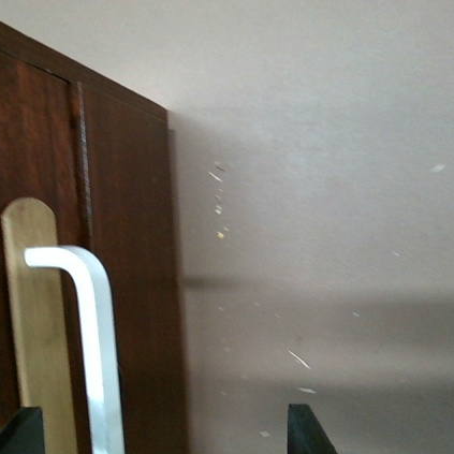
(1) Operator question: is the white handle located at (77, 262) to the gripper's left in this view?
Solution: Yes
